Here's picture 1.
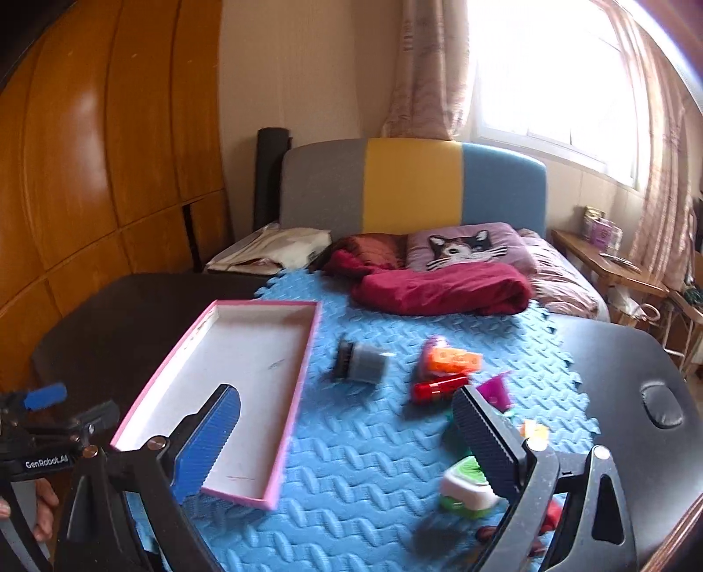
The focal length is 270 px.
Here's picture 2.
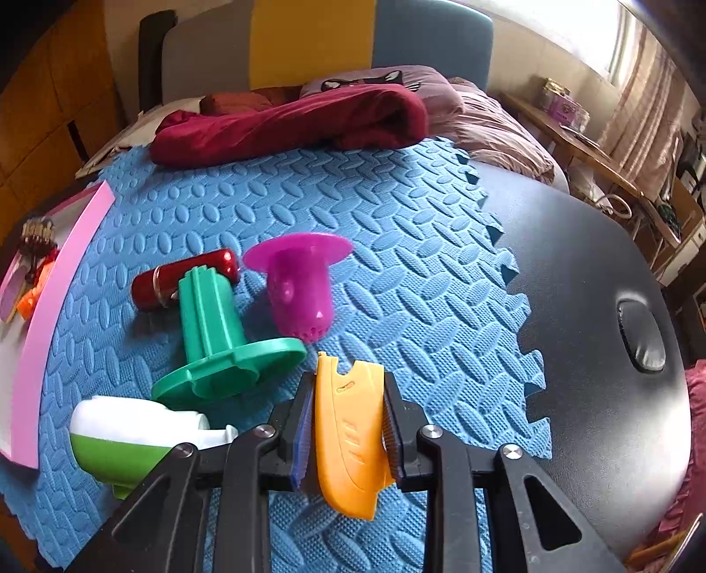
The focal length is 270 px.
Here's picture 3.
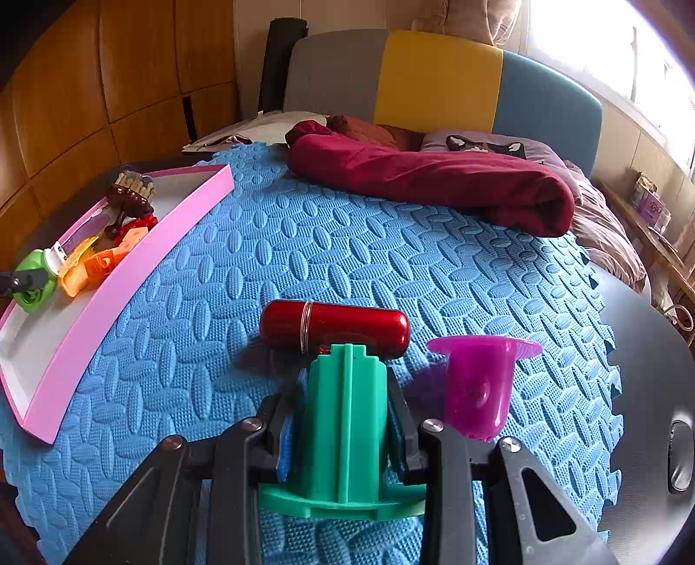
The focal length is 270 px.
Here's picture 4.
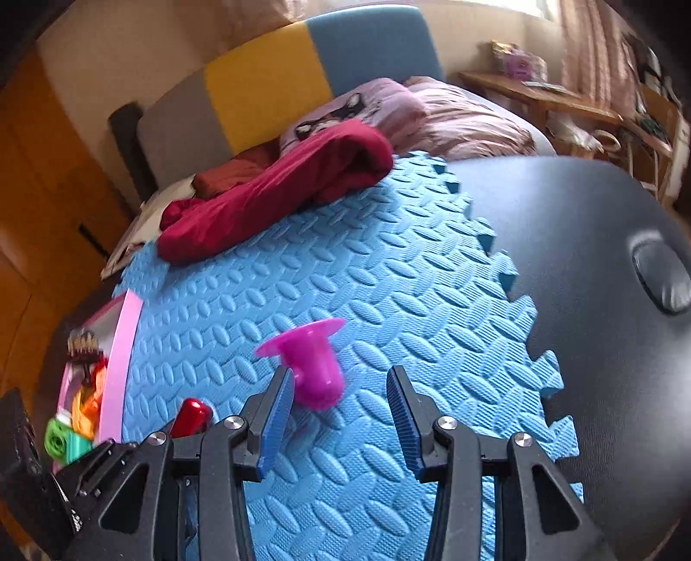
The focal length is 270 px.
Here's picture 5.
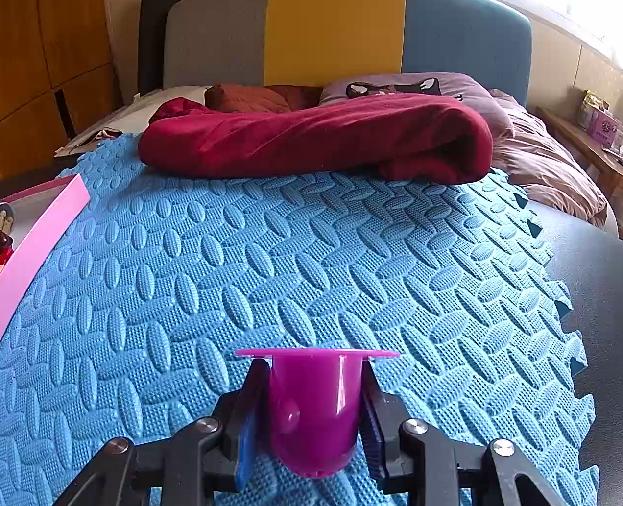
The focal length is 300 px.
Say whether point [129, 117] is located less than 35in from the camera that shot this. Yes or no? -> yes
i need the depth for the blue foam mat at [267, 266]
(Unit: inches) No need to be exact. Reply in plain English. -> The camera is separated from the blue foam mat at [267, 266] by 7in.
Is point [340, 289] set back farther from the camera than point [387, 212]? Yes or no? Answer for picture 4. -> no
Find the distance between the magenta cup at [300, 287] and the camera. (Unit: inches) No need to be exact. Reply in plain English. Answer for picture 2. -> The camera is separated from the magenta cup at [300, 287] by 5in.
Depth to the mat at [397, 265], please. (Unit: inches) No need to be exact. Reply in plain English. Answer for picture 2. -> The range from the camera to the mat at [397, 265] is 7in.
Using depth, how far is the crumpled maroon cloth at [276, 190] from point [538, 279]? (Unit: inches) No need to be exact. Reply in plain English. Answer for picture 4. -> Point [538, 279] lies at a distance from the crumpled maroon cloth at [276, 190] of about 10in.
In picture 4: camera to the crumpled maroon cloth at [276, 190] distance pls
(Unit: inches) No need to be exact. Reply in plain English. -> The distance from the camera to the crumpled maroon cloth at [276, 190] is 10in.
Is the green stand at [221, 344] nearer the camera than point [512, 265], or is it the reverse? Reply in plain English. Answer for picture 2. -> Depth-wise, of the green stand at [221, 344] and point [512, 265], the nearer is the green stand at [221, 344].
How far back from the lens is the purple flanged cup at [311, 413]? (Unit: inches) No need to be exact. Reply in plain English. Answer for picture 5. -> The purple flanged cup at [311, 413] has a depth from the camera of 3in.
